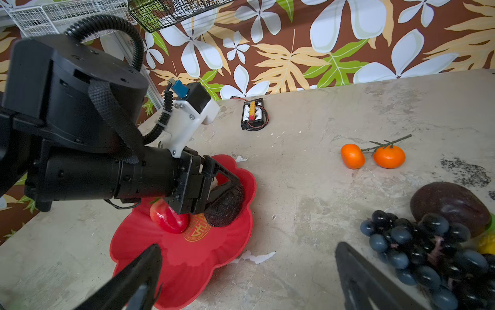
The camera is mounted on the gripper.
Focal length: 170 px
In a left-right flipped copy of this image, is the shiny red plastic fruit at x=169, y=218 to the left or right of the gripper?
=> right
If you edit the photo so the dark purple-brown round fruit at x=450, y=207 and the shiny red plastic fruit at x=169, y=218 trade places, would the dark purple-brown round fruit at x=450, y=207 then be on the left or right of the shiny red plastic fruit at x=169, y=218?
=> left
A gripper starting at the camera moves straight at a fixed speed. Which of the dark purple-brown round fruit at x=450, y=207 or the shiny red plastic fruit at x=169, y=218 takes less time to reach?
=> the dark purple-brown round fruit
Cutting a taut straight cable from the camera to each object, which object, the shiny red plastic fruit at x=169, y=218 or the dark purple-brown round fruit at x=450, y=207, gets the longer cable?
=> the shiny red plastic fruit
